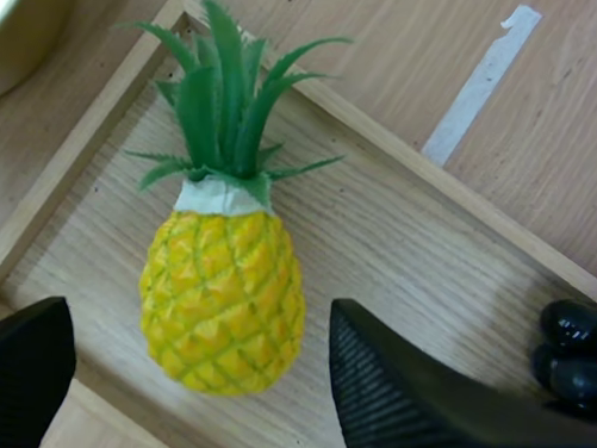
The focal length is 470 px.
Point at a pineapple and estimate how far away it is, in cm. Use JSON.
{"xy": [219, 286], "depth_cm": 14.1}
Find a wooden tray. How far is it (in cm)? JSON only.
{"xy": [391, 235], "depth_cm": 19.8}
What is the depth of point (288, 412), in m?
0.197
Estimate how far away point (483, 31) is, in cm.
21.0
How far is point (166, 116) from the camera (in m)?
0.201
